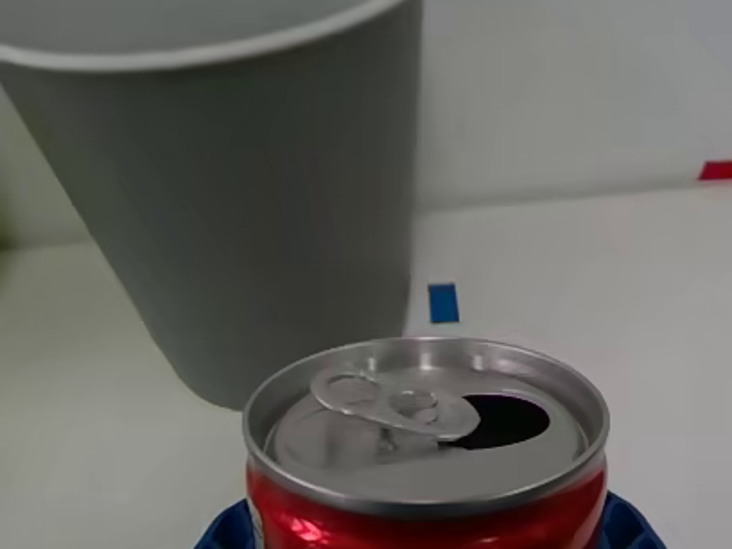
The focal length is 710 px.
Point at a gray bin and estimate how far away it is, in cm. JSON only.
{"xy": [243, 126], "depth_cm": 26.9}
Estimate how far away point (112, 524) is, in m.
0.346
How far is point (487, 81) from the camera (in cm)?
48.0
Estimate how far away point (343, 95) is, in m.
0.288
